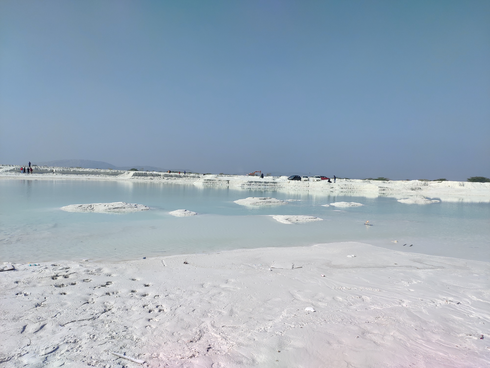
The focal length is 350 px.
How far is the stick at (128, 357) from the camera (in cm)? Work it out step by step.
Opposite edges: (111, 352), (144, 362)
Real span ~ 33.3 cm
Apparent span = sqrt((144 - 111)**2 + (362 - 352)**2) = 34 px
Distance from the camera = focal length * real span / apparent span = 350 * 33.3 / 34 = 342.8 cm
